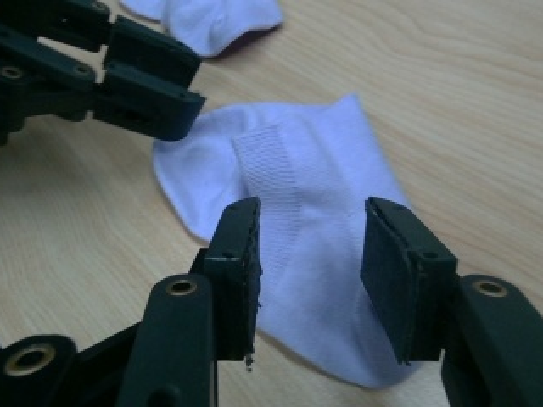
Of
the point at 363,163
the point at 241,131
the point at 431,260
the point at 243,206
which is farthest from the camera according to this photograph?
the point at 241,131

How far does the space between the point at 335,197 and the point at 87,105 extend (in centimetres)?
10.1

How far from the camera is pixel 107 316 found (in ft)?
0.445

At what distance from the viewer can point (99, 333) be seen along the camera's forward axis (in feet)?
0.435

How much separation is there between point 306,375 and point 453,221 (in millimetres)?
80

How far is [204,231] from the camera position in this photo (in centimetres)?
14.8

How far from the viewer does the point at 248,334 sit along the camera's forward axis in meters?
0.074

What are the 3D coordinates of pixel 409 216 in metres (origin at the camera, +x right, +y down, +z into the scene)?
(0.032, 0.003, 0.086)

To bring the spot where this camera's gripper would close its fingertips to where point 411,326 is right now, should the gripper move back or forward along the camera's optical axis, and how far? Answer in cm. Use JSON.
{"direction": "back", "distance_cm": 4.0}

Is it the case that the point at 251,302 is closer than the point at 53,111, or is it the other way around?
the point at 251,302

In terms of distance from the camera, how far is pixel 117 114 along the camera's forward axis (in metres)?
0.150

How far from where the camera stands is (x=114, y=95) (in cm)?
14.6

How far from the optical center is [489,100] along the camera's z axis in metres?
0.173

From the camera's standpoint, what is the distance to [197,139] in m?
0.174

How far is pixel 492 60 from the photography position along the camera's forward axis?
189mm

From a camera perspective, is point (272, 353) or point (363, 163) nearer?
point (272, 353)

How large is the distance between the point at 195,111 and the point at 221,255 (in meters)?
0.100

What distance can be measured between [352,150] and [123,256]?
0.330ft

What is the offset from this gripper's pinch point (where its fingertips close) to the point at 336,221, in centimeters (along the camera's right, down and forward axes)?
(1.2, 0.0, 2.2)

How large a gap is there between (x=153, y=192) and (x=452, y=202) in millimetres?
126

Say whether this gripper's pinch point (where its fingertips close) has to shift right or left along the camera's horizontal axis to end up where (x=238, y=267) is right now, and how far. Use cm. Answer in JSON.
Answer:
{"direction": "left", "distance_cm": 1.8}

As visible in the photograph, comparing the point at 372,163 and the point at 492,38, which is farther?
the point at 492,38

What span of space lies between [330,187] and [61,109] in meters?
0.103

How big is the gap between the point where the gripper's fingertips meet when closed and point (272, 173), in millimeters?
30

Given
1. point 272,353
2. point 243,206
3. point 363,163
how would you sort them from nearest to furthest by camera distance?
1. point 243,206
2. point 272,353
3. point 363,163

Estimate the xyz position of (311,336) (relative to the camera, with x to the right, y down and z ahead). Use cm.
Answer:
(1.3, 4.3, 11.9)

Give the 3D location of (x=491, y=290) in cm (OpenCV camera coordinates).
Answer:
(4.0, 1.6, 6.6)
